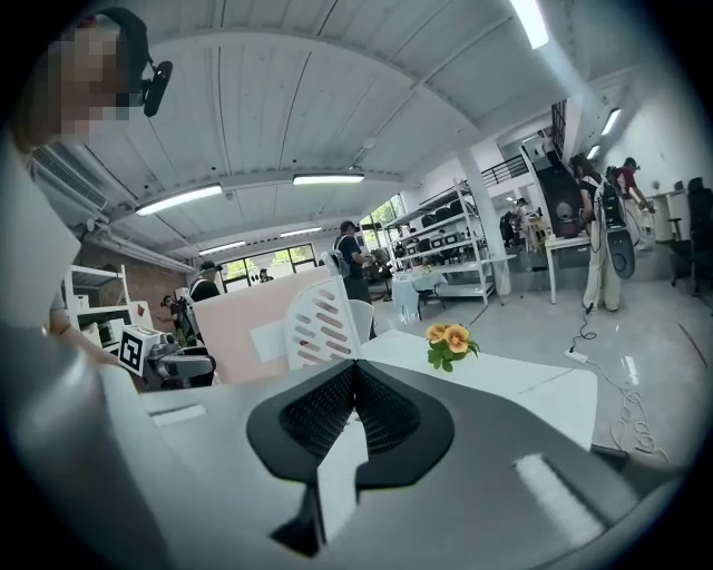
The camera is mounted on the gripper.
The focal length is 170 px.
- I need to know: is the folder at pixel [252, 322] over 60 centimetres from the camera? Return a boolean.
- false
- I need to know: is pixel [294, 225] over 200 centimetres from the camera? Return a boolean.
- true
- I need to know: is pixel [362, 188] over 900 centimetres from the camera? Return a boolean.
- false
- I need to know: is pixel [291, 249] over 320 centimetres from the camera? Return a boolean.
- true
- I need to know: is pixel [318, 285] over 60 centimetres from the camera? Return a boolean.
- false
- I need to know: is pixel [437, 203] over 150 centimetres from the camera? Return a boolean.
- true
